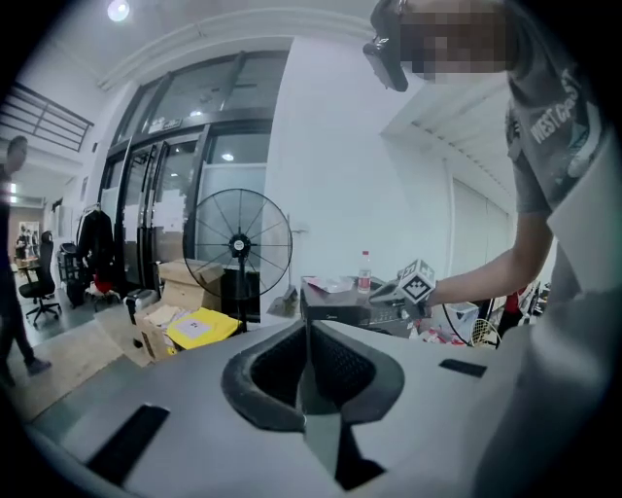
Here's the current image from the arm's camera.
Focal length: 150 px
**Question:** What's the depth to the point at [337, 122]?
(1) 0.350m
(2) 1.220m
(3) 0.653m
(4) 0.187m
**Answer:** (2)

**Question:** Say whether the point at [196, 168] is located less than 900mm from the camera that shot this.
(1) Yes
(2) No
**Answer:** (2)

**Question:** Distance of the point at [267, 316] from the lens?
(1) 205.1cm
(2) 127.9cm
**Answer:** (2)

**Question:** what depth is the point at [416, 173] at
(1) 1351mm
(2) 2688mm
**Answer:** (1)

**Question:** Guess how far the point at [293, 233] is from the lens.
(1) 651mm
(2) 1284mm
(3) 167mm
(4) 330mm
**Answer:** (2)

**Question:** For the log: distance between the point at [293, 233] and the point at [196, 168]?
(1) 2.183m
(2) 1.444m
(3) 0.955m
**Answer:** (2)

